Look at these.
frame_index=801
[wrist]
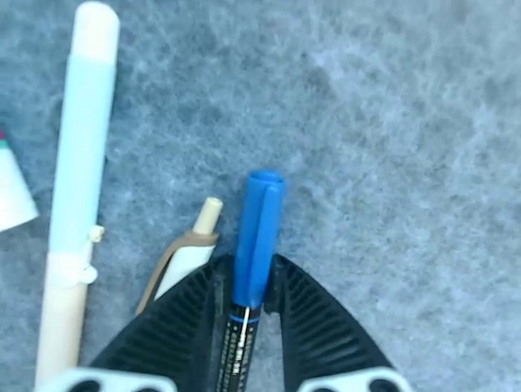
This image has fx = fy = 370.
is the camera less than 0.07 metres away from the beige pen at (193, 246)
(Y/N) N
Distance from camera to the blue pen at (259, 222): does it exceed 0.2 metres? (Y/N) N
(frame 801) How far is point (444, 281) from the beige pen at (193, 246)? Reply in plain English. The Euclidean distance from point (444, 281) to the beige pen at (193, 246) measures 0.083 metres.
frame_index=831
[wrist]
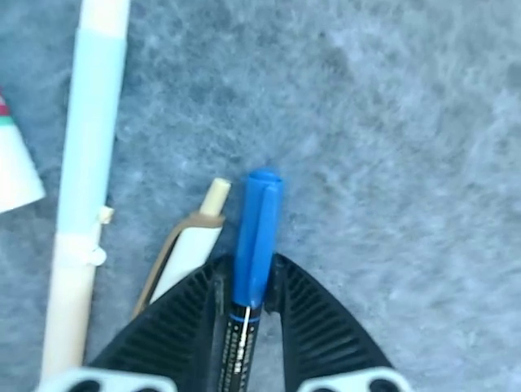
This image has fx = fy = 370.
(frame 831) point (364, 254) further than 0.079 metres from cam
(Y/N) Y
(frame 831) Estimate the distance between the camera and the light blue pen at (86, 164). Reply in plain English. The range from the camera to the light blue pen at (86, 164) is 0.104 metres.
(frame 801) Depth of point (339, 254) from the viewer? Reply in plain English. The z-distance from the camera to point (339, 254) is 0.120 metres.
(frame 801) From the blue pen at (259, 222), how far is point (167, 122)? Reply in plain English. The distance separating the blue pen at (259, 222) and point (167, 122) is roughly 0.041 metres.
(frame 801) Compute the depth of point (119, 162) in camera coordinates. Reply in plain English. The distance between the lens and point (119, 162) is 0.114 metres.
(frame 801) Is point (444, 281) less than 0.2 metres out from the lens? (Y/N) Y
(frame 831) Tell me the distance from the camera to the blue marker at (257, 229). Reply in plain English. The blue marker at (257, 229) appears at a camera distance of 0.105 metres.
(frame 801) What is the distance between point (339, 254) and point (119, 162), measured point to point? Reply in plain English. The distance of point (339, 254) from point (119, 162) is about 0.076 metres.
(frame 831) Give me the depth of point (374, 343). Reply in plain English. The distance between the lens and point (374, 343) is 0.086 metres.
